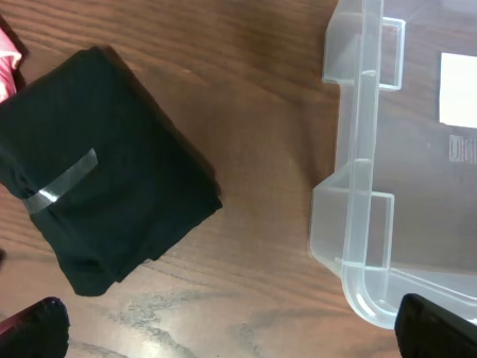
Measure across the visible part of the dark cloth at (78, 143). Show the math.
True span ≈ 16.9 cm
Edge pixels: (35, 82), (158, 256)
Span in pixels = √((158 − 35)² + (256 − 82)²) = 213 px
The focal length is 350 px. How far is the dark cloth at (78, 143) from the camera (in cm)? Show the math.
Distance = focal length × true span ÷ span in pixels = 350 × 16.9 ÷ 213 = 27.8 cm
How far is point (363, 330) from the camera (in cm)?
31.3
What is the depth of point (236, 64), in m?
0.327
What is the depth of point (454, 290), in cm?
32.0
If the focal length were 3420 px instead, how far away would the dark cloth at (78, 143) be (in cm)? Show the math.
Distance = focal length × true span ÷ span in pixels = 3420 × 16.9 ÷ 213 = 271.4 cm
